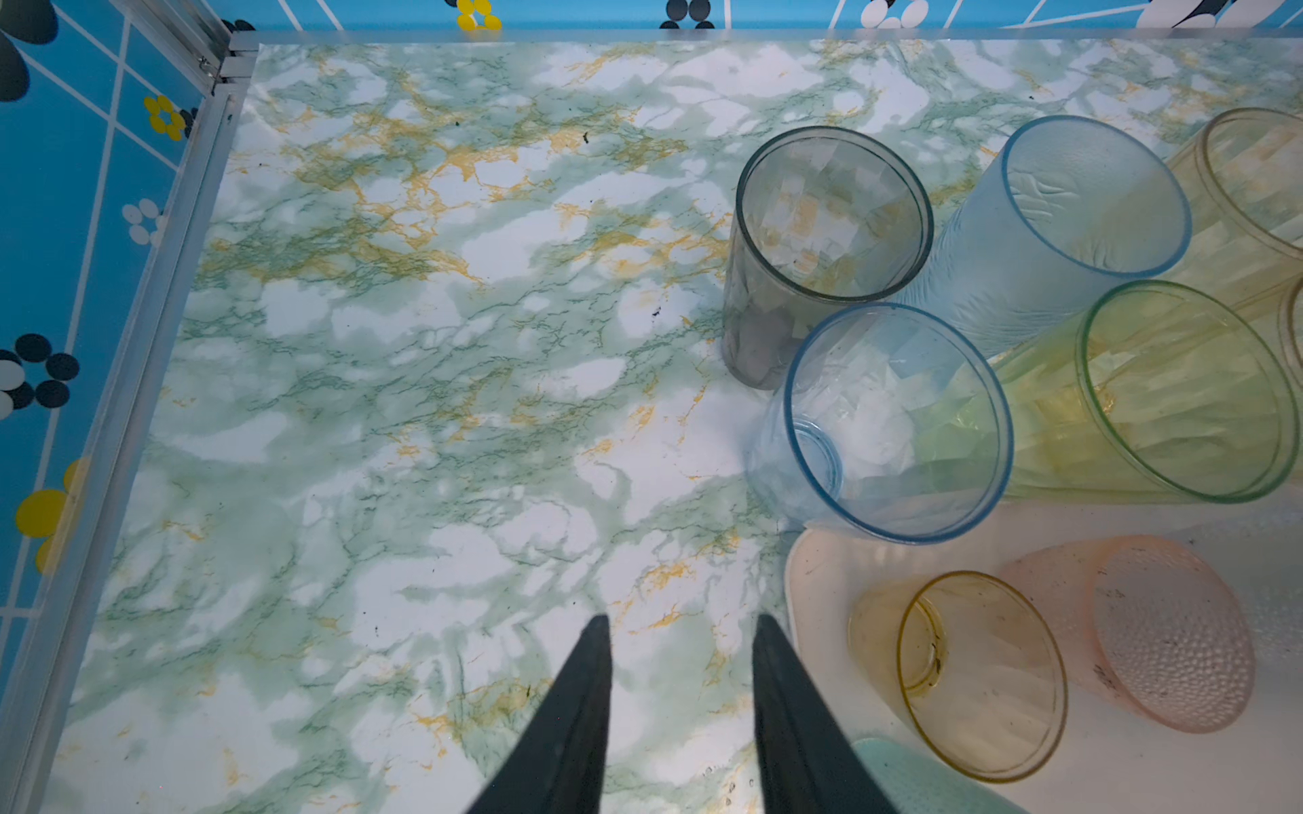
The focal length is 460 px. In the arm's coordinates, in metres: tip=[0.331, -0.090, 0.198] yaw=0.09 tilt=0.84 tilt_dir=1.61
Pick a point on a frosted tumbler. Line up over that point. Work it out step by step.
Frosted tumbler: at (1069, 222)
Where the gripper would land: (656, 592)
Offset right in the image ≈ 0.214 m
Offset up in the image ≈ 0.170 m
Image right, in the arm's axes = (cos(yaw), sin(yaw)) = (cos(0.09), sin(0.09)) = (0.996, 0.090)
Image up, in the arm's axes = (-sin(yaw), cos(yaw)) = (-0.090, 0.996)
Move = offset right · image right + offset up · image up = 0.214 · (0.996, 0.090) + 0.170 · (-0.090, 0.996) = (0.198, 0.189) m
Goal = tip + move = (0.331, -0.090) + (0.198, 0.189) = (0.529, 0.099) m
Distance to move = √(0.198² + 0.189²) = 0.274 m
Lined up to begin with (within 0.02 m)? 0.274 ≥ 0.02, so no
